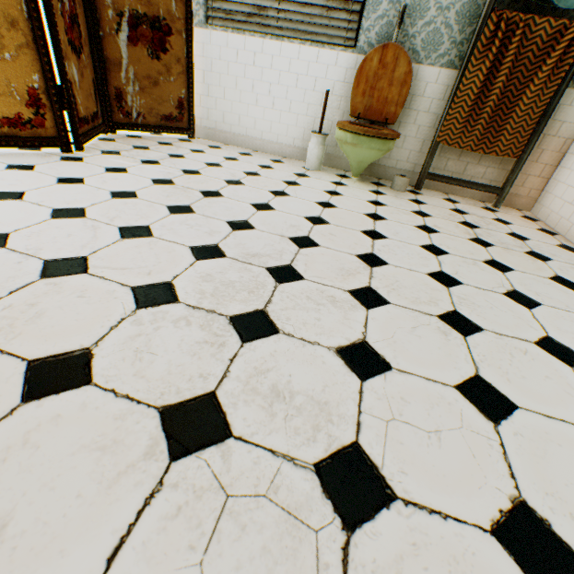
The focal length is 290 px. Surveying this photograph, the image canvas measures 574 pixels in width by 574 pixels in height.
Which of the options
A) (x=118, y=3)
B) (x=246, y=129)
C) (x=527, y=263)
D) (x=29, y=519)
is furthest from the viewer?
(x=246, y=129)

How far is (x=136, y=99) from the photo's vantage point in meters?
3.40

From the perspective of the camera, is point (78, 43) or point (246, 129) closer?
point (78, 43)

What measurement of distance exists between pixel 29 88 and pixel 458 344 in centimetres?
327

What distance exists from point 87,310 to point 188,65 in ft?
12.0

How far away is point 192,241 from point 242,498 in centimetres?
122

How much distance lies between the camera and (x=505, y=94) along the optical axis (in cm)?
282

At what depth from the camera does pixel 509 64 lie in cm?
268

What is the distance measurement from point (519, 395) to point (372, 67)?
335cm

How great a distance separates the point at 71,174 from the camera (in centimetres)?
211

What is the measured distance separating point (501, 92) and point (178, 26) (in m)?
3.44

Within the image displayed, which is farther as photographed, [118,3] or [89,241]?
[118,3]

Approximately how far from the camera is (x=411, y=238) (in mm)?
2105

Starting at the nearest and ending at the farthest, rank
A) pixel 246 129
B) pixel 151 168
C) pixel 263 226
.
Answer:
pixel 263 226
pixel 151 168
pixel 246 129

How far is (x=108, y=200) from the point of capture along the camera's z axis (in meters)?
1.84

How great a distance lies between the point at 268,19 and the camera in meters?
3.23

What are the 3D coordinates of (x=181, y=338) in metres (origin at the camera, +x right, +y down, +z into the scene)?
(-0.35, 0.17, 0.99)

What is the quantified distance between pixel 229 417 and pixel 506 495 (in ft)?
2.34

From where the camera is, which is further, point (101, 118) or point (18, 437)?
point (101, 118)

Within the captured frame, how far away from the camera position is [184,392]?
0.82m

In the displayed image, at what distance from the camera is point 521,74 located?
2719mm

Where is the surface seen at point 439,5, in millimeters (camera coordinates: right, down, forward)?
(1458, -2680, 2790)

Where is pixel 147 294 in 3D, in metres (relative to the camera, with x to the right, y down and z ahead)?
(-0.54, 0.03, 1.15)
